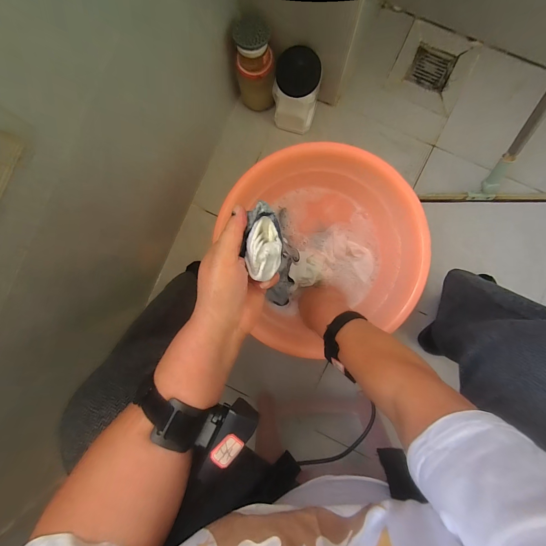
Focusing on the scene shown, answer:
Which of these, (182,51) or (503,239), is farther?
(503,239)

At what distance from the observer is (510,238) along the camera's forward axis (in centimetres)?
69.6

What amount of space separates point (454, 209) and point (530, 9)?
1.475ft

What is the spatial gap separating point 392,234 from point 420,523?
442mm

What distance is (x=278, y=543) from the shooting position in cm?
18.7

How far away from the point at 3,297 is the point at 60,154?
0.196 meters

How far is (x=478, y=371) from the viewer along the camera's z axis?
1.145 ft

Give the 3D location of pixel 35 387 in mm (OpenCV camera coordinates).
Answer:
(-409, 197, 466)

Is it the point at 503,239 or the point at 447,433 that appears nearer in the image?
the point at 447,433

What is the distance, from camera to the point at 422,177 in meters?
0.705

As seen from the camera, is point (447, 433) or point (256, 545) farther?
point (447, 433)

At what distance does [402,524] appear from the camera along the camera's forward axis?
0.183 m

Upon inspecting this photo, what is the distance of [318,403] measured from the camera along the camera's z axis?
712 mm

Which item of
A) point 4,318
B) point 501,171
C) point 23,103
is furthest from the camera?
point 501,171

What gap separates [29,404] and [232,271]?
0.503 m

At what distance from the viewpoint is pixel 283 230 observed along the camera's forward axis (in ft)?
1.931

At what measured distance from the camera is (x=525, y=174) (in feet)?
2.383

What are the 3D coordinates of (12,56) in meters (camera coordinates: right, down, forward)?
(-0.251, -0.209, 0.259)

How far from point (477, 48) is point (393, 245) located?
0.603m

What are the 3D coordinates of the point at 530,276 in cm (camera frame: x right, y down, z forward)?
(63.8, 0.7, 68.6)

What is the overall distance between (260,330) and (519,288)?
658 millimetres

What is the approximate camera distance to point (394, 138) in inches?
28.15

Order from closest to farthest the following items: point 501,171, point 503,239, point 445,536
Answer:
point 445,536
point 501,171
point 503,239
